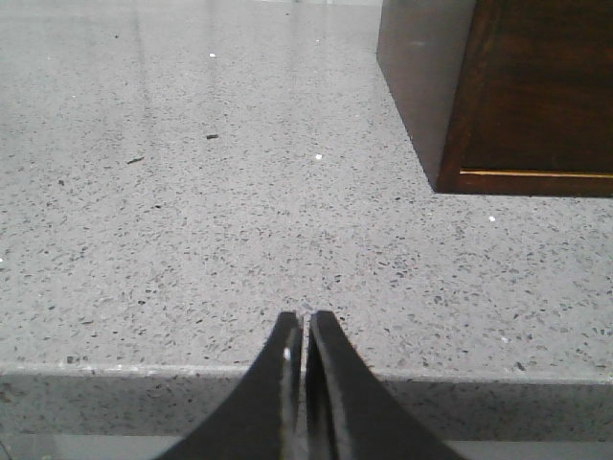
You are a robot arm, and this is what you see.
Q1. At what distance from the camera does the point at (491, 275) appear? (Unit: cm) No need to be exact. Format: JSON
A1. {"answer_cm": 21}

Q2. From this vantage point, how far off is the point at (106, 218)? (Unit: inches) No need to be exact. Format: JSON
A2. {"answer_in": 9}

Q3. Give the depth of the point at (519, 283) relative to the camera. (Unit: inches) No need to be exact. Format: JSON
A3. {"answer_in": 8}

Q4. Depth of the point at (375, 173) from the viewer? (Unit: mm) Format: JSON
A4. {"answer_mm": 281}

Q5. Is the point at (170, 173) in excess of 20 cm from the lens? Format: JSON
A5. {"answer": true}

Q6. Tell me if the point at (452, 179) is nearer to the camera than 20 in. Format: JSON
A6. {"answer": true}

